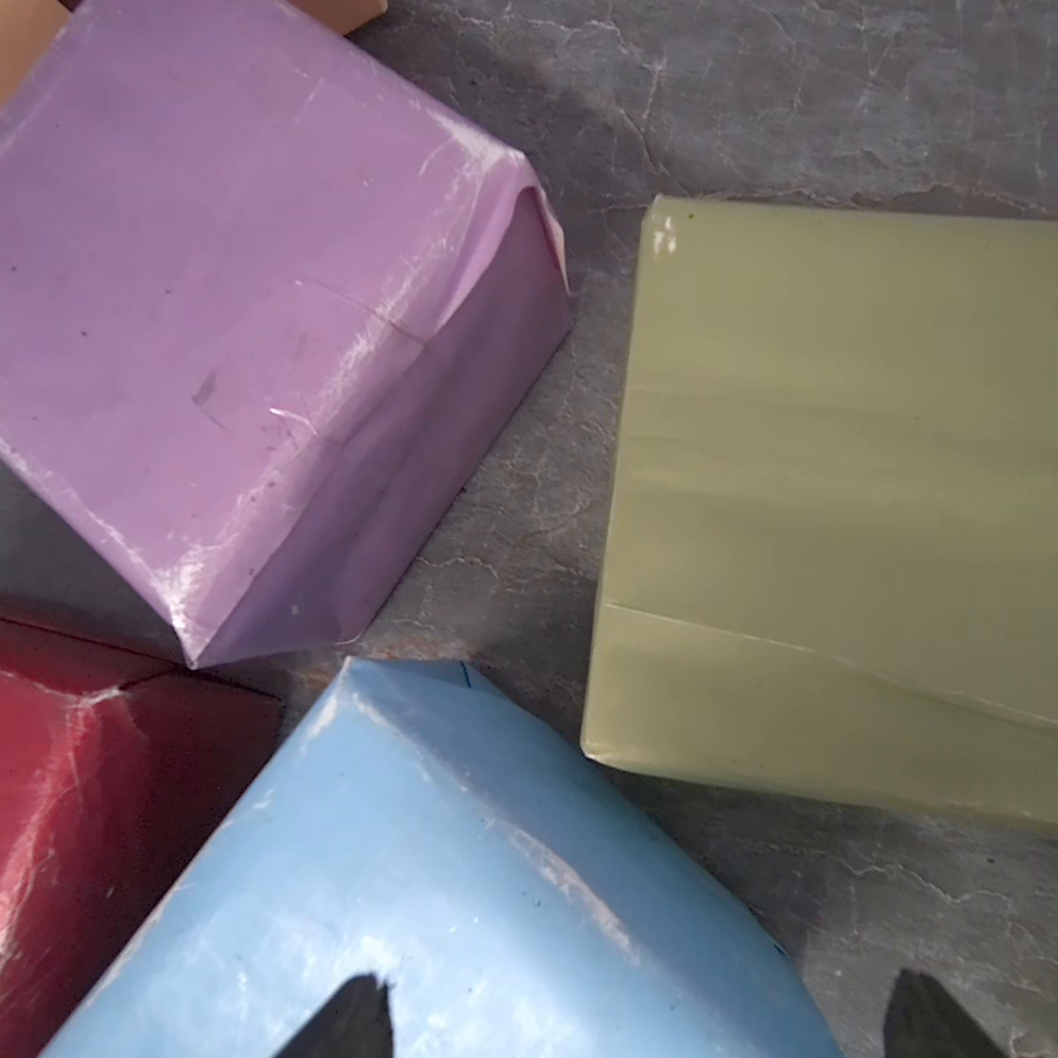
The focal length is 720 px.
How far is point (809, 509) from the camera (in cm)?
16.5
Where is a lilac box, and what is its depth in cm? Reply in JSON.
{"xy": [225, 295], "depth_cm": 17.2}
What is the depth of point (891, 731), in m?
0.154
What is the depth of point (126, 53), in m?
0.186
